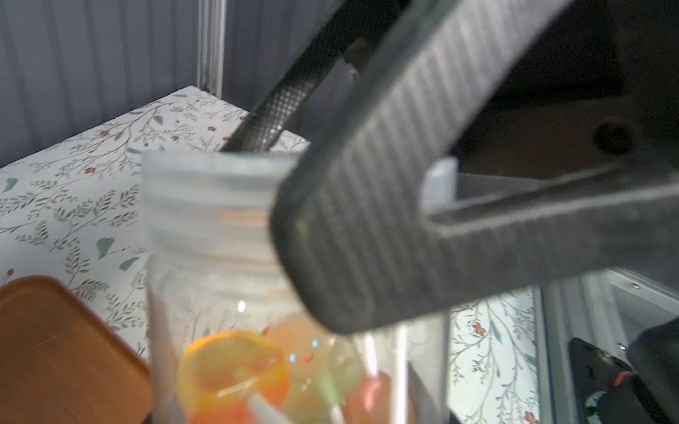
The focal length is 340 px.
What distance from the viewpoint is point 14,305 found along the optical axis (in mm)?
300

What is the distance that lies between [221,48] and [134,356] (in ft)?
1.962

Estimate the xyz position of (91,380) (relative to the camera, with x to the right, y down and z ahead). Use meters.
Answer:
(-0.217, 0.137, 0.284)

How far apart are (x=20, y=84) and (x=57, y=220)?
184 mm

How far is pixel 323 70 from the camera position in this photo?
9.4cm

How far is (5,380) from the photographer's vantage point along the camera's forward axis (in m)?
0.262

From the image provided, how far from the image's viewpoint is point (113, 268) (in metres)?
0.361

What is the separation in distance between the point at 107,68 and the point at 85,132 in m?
0.103

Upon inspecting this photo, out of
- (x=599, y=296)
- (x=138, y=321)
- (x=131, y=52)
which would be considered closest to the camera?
(x=138, y=321)

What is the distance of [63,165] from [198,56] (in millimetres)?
360

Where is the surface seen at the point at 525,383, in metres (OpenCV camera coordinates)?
(0.200, 0.176, 0.425)

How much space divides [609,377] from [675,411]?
128mm

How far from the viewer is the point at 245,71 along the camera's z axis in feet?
2.296

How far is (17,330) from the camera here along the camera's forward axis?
11.36 inches

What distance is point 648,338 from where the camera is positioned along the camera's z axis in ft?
1.166

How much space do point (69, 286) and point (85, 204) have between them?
0.120 meters

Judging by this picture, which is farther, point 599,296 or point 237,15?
point 237,15

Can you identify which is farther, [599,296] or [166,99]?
[166,99]

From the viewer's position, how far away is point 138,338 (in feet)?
1.057

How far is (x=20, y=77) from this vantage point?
387 millimetres

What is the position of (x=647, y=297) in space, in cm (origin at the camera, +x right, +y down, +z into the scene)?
(46.7, 11.9, 61.0)

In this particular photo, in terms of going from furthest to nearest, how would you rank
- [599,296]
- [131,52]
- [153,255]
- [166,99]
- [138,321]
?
[166,99], [599,296], [131,52], [138,321], [153,255]
